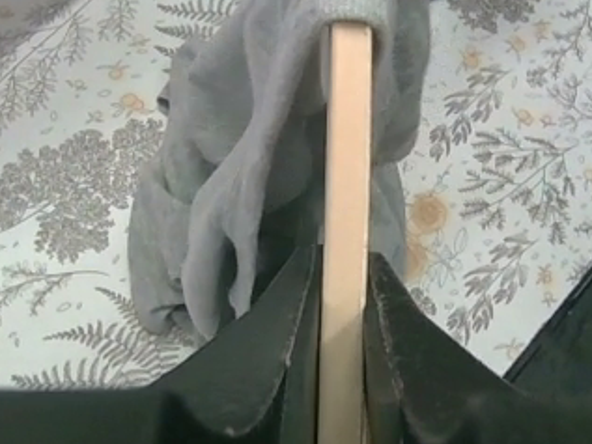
depth to point 564,334 = 0.515m
point 56,280 observed depth = 0.487m
depth order point 120,314 vs point 564,32 - farther = point 564,32
point 488,196 camera depth = 0.542m
